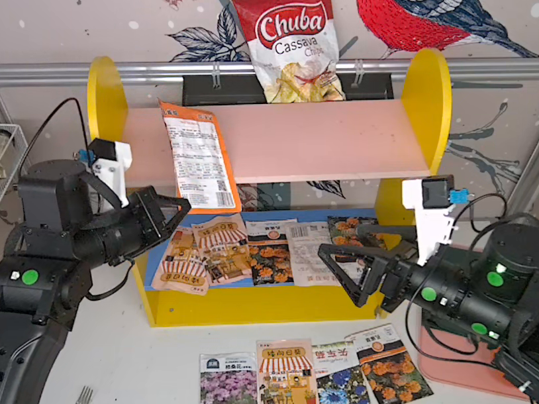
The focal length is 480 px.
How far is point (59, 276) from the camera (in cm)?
45.8
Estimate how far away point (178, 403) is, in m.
0.928
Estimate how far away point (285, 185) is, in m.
1.216
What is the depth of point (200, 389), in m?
0.935
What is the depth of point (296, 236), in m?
1.000
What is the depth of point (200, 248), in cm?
98.5
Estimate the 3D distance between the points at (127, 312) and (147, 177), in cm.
42.0
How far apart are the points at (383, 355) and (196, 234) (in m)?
0.462
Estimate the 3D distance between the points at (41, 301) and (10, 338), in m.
0.042
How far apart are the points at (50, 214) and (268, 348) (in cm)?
61.9
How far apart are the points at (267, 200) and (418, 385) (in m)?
0.579
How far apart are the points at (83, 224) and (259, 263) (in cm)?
48.5
